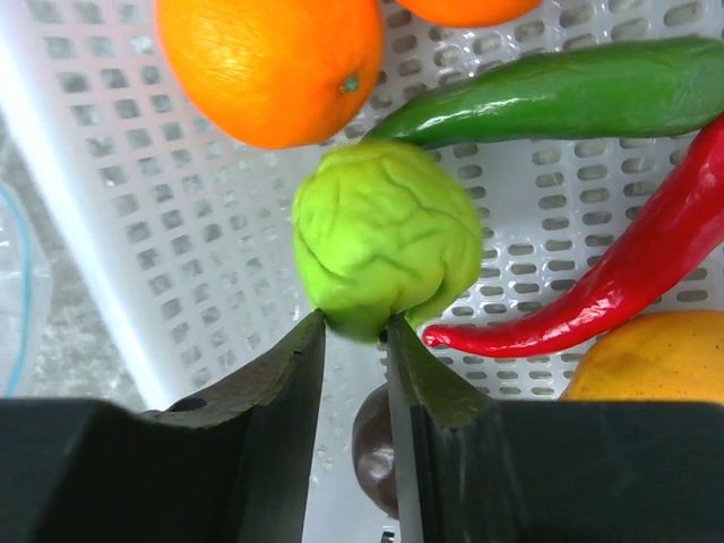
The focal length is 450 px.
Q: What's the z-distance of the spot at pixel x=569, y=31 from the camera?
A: 15.9 cm
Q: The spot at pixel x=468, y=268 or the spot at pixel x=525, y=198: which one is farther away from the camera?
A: the spot at pixel x=525, y=198
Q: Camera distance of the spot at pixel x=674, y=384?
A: 14.5 cm
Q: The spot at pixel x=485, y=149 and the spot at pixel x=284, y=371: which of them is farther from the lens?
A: the spot at pixel x=485, y=149
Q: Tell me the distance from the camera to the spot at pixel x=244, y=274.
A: 19.5 cm
